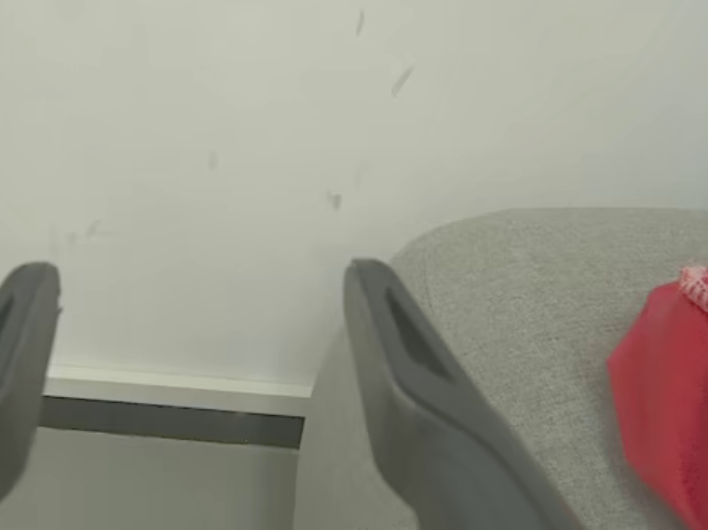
From where the picture was taken, the spot at (90, 18) is about 43 centimeters away.
From where the picture was taken, the spot at (379, 189) is about 52 centimeters away.
From where the picture was taken, the spot at (86, 287) is about 53 centimeters away.
From where the picture was taken, the spot at (611, 356) is about 26 centimeters away.
From where the picture was taken, the spot at (5, 24) is about 43 centimeters away.
From where the picture was taken, the spot at (189, 356) is about 58 centimeters away.
The spot at (61, 186) appears at a camera distance of 49 centimeters.
